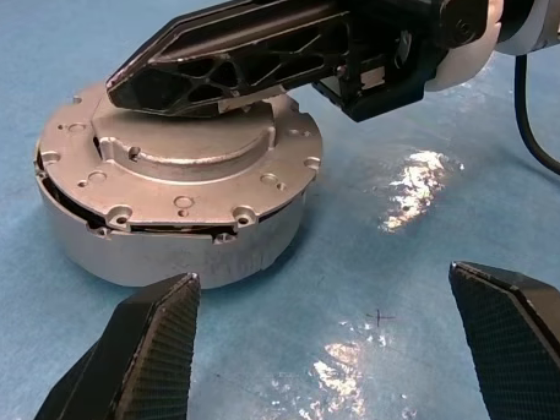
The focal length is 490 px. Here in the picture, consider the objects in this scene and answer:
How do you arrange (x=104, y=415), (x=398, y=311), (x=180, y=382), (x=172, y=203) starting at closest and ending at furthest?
(x=104, y=415)
(x=180, y=382)
(x=172, y=203)
(x=398, y=311)

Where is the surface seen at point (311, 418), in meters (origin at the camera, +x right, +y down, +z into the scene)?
(0.010, 0.062, 0.143)

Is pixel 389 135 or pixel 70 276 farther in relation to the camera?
pixel 389 135

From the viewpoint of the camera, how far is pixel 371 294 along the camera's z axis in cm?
17.7

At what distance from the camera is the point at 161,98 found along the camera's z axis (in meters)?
0.14

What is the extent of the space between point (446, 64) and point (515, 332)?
0.10m

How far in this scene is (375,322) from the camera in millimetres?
169

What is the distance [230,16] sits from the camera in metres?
0.14

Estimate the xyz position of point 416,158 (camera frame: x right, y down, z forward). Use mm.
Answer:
(67, -25, 238)

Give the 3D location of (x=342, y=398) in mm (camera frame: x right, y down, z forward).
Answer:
(19, 59, 149)

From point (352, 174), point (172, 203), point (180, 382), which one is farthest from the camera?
point (352, 174)

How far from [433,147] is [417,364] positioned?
0.408 feet

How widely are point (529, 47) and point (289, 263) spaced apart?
0.11 metres

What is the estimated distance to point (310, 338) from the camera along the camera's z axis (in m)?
0.16

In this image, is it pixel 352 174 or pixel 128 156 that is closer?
pixel 128 156

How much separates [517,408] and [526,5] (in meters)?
0.13

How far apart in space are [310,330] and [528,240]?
11.1 centimetres

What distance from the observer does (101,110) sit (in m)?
0.15

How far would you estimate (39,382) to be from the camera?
0.471 feet

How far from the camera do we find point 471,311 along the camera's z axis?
0.318 feet

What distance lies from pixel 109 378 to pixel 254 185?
90mm

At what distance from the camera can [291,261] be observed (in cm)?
18.2

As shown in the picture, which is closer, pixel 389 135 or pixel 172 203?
pixel 172 203
